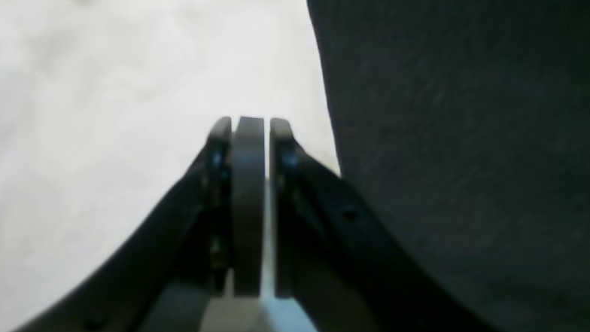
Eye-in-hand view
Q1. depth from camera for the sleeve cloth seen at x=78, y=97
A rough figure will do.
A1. 13 centimetres

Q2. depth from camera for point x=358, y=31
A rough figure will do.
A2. 13 centimetres

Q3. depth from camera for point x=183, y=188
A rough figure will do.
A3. 9 centimetres

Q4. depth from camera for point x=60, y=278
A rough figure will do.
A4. 13 centimetres

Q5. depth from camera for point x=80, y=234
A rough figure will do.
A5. 13 centimetres

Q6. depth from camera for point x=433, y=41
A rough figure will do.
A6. 13 centimetres

